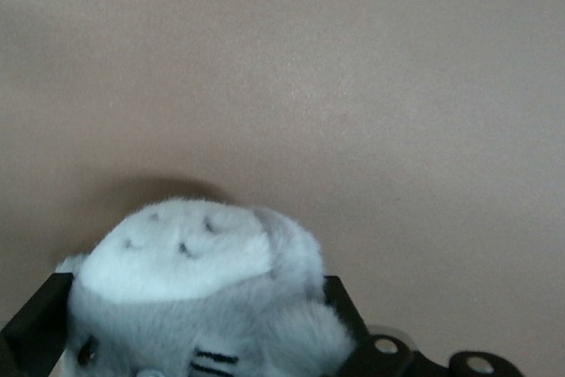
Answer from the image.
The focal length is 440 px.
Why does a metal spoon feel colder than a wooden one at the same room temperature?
Metal conducts heat away from your hand faster than wood does.

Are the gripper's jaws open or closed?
The jaws are apart, with something soft between them.

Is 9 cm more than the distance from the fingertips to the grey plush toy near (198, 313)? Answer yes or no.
yes

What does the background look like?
It is a plain, smooth, beige-grey surface.

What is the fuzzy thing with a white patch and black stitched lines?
A plush toy

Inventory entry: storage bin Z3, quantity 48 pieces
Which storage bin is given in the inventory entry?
Bin Z3

